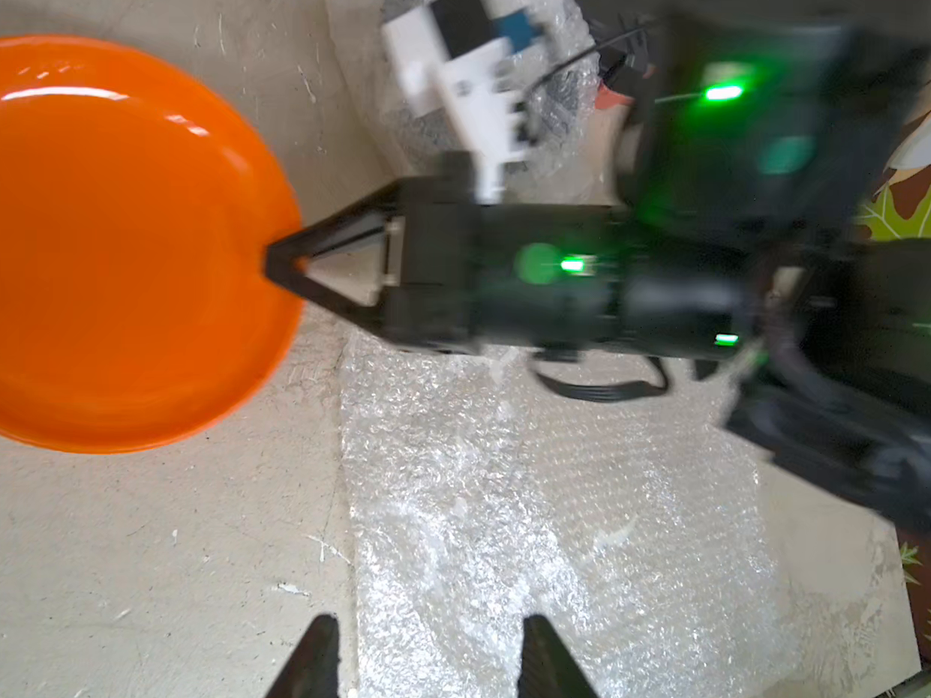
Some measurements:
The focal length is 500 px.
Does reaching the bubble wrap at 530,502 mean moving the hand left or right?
right

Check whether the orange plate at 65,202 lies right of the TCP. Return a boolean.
false

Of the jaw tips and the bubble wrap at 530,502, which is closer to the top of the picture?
the bubble wrap at 530,502

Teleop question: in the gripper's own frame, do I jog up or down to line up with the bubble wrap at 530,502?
down

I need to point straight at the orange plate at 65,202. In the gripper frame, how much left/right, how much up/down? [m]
0.18 m to the left, 0.04 m up

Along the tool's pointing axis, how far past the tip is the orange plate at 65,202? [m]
approx. 0.19 m

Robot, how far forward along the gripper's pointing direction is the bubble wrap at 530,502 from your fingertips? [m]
approx. 0.22 m

